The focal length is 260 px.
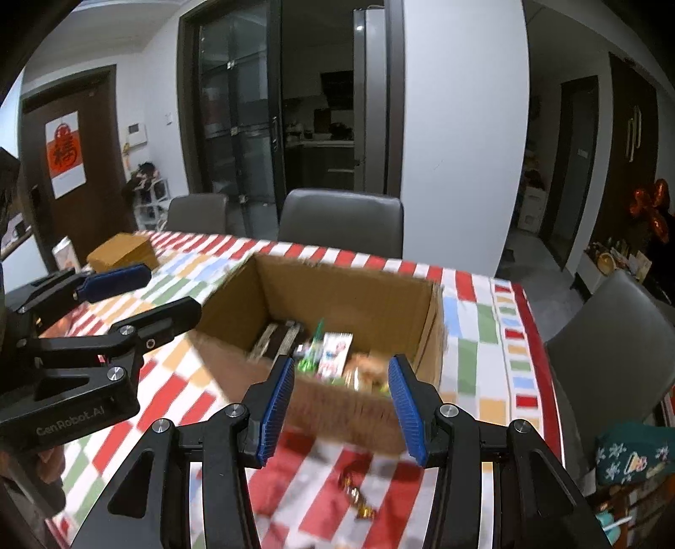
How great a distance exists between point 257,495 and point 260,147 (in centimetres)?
176.6

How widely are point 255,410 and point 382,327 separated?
26.8 cm

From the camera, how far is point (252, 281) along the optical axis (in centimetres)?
33.1

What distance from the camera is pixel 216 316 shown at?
267 millimetres

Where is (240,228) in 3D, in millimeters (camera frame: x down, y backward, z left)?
(-494, -1913, 799)

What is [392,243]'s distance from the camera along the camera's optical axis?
70.0 cm

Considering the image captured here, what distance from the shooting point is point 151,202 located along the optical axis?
1.62m

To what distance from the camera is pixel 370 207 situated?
0.70 m

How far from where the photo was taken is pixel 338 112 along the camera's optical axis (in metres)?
3.04

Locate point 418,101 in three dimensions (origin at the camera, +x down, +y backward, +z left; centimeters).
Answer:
(-87.7, -93.6, -35.8)

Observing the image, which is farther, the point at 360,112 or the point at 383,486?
the point at 360,112

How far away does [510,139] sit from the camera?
875 mm

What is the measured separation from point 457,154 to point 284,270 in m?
1.12

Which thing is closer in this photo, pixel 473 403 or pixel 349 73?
pixel 473 403

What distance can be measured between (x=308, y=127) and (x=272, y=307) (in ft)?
12.50

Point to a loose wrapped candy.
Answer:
[359,500]

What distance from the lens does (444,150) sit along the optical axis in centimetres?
103.8

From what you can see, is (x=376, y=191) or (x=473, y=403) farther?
(x=376, y=191)
